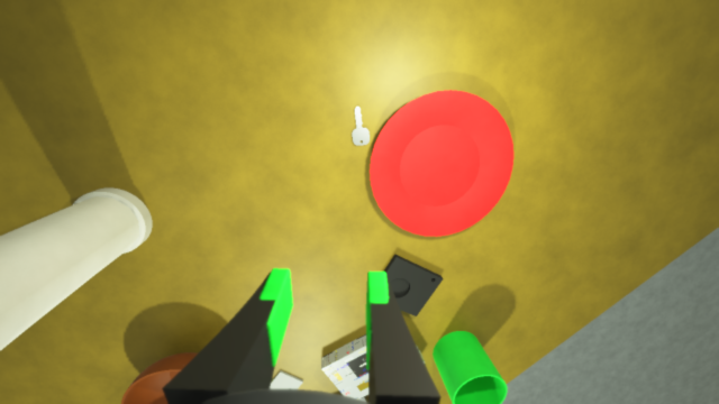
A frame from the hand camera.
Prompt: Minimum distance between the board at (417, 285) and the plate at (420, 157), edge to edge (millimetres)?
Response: roughly 48 mm

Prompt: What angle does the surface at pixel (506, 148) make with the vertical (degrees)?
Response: roughly 79 deg

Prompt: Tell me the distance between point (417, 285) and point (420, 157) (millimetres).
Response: roughly 211 mm

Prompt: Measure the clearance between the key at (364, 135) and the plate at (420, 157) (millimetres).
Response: roughly 14 mm

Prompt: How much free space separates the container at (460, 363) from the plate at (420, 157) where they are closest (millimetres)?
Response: roughly 207 mm

